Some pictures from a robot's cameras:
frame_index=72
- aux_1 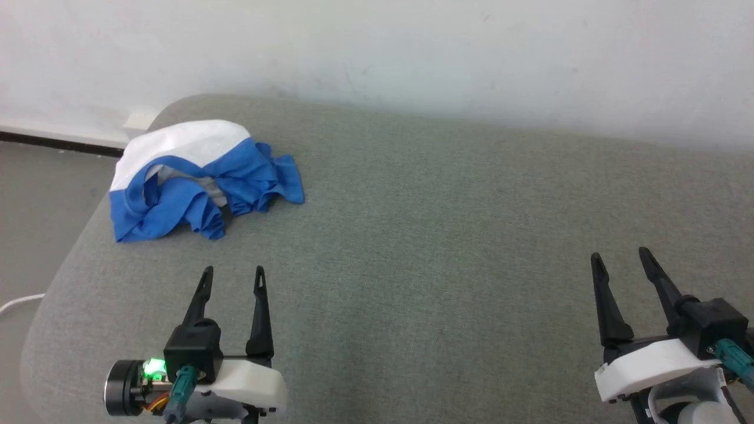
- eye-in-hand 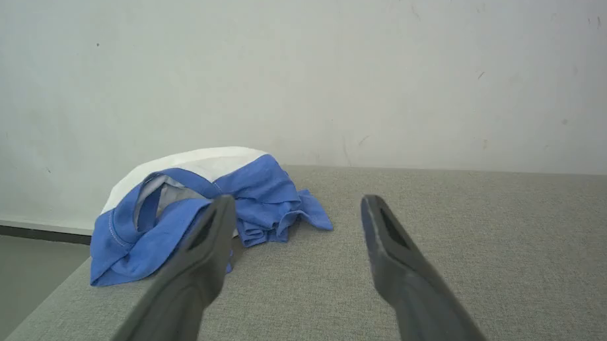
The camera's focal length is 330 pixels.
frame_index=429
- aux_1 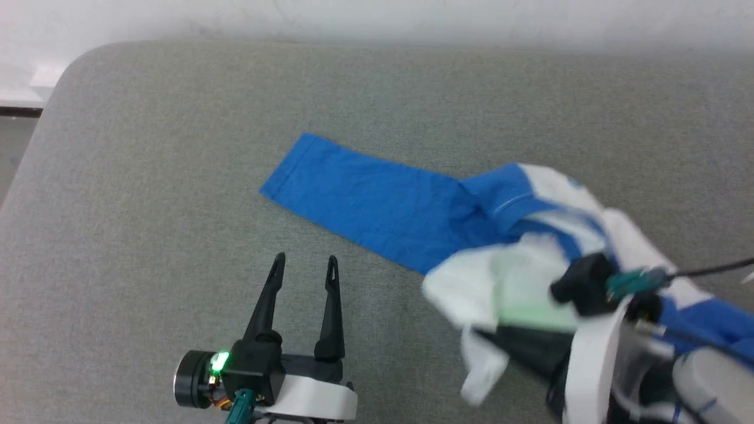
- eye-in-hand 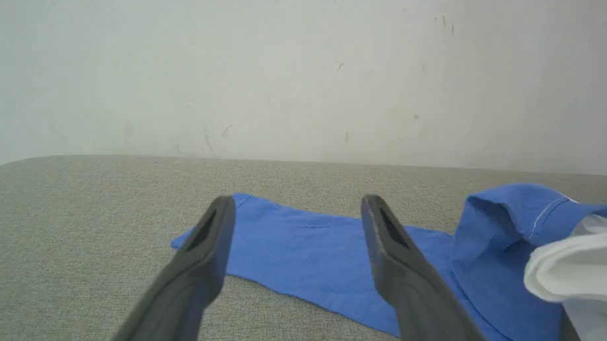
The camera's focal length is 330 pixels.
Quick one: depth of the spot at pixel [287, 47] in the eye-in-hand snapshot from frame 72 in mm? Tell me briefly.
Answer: Maybe 606mm.
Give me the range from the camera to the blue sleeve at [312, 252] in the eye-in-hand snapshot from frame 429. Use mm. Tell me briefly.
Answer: Roughly 291mm.
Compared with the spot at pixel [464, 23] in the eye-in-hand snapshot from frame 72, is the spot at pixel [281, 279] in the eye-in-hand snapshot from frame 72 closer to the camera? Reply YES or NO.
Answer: YES.
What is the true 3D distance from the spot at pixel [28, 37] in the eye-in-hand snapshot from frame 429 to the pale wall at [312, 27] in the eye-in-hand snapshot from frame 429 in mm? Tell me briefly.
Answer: They're about 465mm apart.
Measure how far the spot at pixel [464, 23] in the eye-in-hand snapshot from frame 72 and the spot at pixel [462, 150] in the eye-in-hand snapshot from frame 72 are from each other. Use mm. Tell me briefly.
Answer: Somewhere around 231mm.
